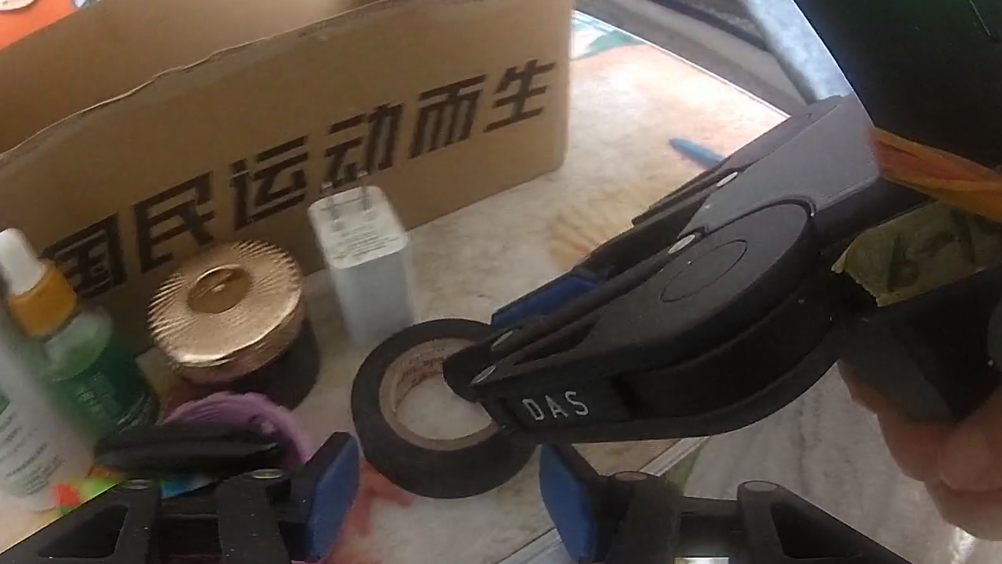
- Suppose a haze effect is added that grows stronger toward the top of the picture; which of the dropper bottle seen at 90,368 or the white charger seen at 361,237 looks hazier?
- The white charger.
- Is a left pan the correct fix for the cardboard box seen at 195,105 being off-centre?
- Yes.
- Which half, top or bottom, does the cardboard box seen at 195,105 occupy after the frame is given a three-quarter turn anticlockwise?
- Top.
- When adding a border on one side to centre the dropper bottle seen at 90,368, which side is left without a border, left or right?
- Right.
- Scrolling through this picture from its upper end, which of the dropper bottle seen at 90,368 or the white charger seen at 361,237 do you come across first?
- The white charger.
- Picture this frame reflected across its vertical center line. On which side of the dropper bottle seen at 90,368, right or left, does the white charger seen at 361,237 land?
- Left.
